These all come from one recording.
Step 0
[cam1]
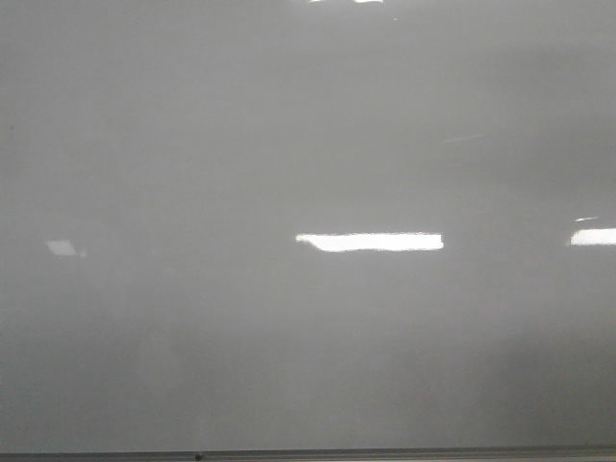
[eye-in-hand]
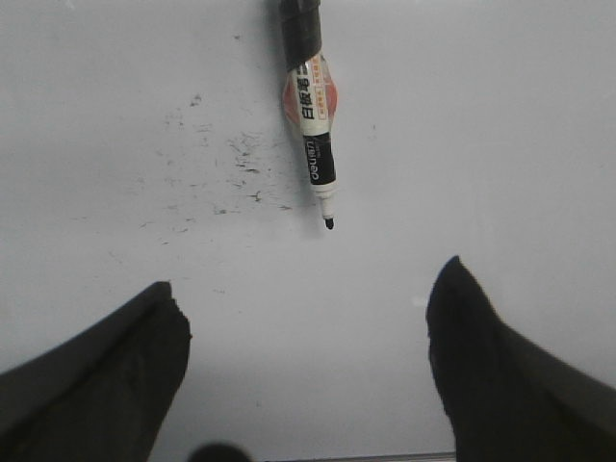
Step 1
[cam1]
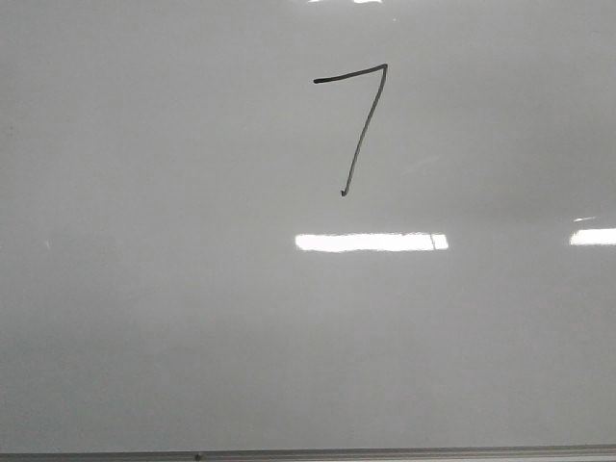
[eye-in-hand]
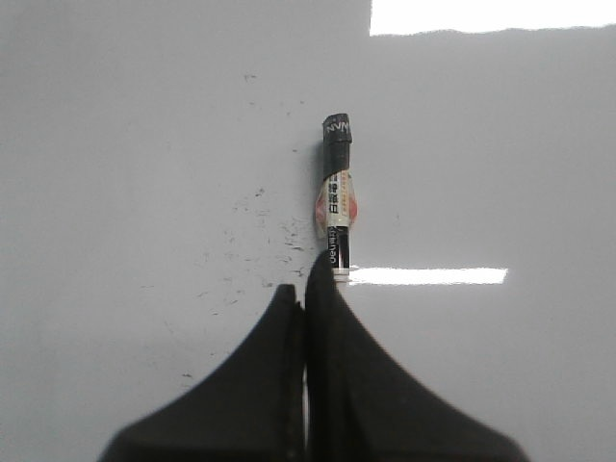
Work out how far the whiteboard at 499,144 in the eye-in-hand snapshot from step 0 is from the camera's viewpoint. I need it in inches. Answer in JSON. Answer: {"result_in": 10.9}
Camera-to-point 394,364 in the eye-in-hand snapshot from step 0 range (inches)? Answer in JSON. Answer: {"result_in": 13.4}
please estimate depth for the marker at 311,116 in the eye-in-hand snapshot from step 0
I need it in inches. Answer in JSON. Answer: {"result_in": 9.4}
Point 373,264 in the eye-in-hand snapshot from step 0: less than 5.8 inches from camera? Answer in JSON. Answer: {"result": false}
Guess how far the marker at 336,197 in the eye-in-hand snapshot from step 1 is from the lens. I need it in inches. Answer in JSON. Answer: {"result_in": 12.5}
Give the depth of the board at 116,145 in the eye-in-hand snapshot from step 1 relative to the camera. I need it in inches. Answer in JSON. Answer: {"result_in": 13.9}
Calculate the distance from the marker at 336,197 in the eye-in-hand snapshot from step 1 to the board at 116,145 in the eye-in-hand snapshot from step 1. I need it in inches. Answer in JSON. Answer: {"result_in": 6.7}
